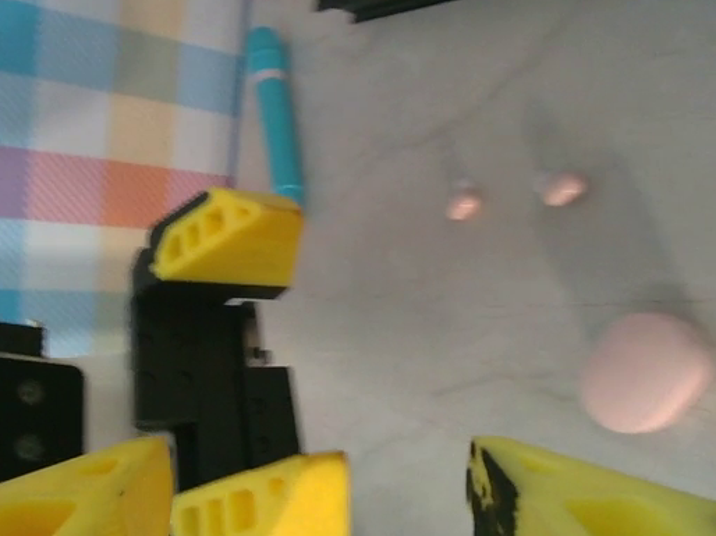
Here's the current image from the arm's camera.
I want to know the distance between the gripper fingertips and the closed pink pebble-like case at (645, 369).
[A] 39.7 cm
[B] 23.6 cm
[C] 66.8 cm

B

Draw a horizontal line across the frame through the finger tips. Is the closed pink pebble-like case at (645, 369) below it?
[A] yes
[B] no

B

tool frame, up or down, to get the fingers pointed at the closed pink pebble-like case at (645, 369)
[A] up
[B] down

B

